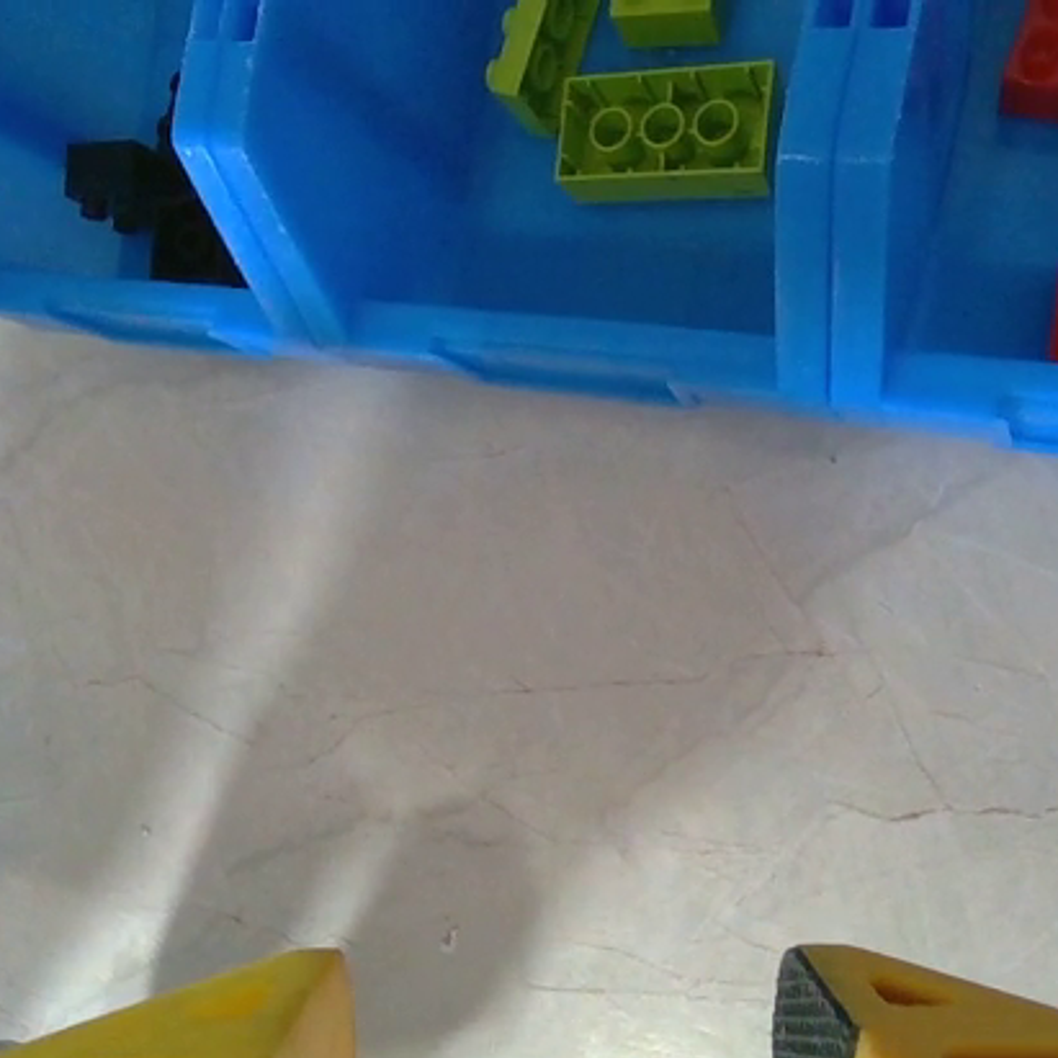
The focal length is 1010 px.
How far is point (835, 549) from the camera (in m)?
0.302
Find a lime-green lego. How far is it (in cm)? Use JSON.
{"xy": [668, 135], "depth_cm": 31.2}
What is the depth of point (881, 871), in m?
0.297
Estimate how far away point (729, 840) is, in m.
0.313
